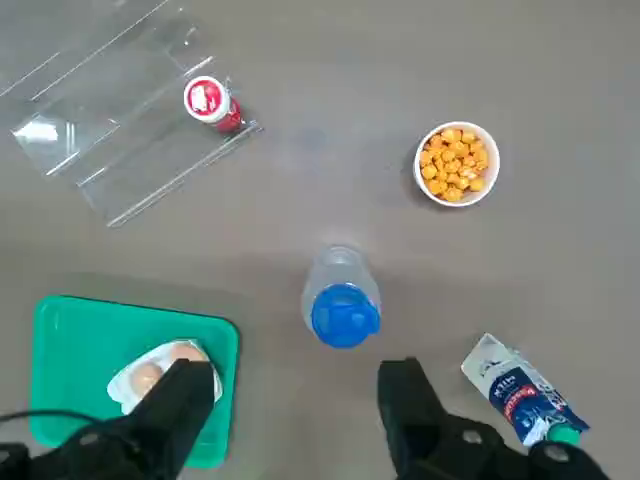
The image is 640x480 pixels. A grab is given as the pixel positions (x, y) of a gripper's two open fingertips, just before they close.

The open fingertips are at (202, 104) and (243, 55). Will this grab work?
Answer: No

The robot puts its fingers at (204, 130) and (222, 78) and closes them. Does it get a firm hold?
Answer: Yes

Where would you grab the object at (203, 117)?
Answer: [[197, 127], [229, 81]]

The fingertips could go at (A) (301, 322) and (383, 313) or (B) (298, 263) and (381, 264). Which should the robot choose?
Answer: A

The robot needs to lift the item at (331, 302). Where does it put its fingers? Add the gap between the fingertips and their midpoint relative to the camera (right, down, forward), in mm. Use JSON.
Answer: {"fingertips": [[298, 309], [384, 303]], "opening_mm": 90, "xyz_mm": [19, 66, 408]}

